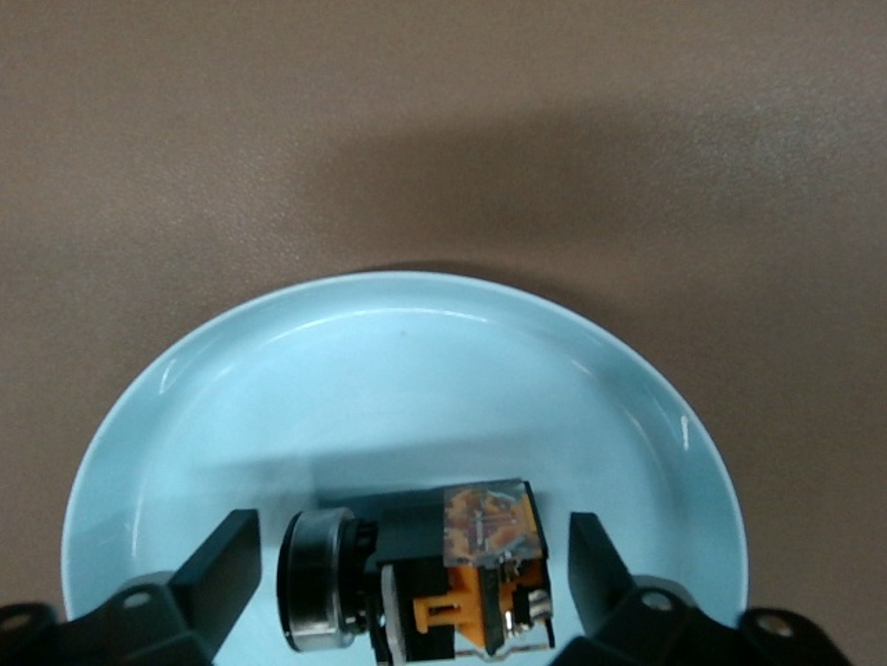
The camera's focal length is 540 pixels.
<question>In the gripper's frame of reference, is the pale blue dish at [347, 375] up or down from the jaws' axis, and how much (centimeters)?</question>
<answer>Up by 5.4 centimetres</answer>
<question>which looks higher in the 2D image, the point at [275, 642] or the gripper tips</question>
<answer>The gripper tips</answer>
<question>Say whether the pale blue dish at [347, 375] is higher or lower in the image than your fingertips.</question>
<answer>Higher</answer>
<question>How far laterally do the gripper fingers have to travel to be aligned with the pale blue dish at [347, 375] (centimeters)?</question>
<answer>Left by 1.7 centimetres</answer>
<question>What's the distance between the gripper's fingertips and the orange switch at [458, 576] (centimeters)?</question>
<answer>4.0 centimetres</answer>
